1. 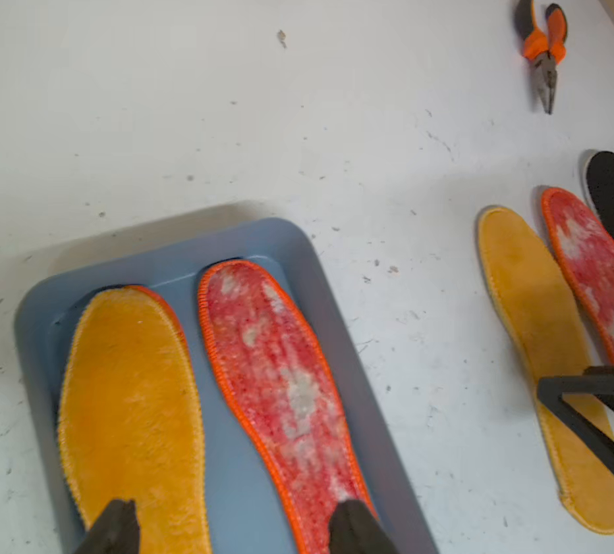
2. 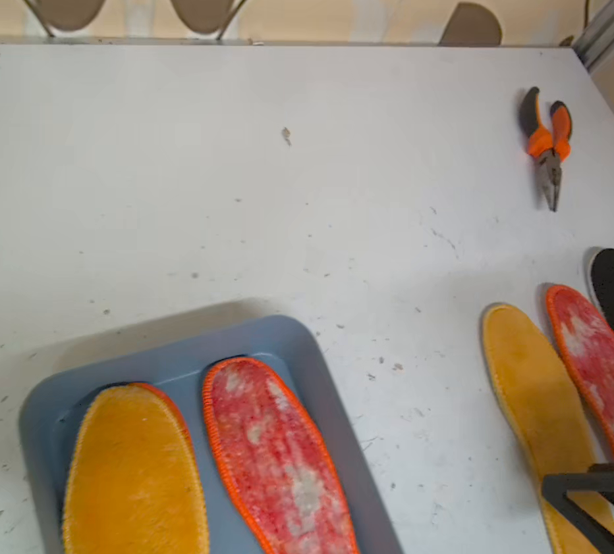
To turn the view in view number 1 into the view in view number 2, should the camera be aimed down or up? up
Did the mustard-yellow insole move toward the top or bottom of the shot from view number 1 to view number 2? bottom
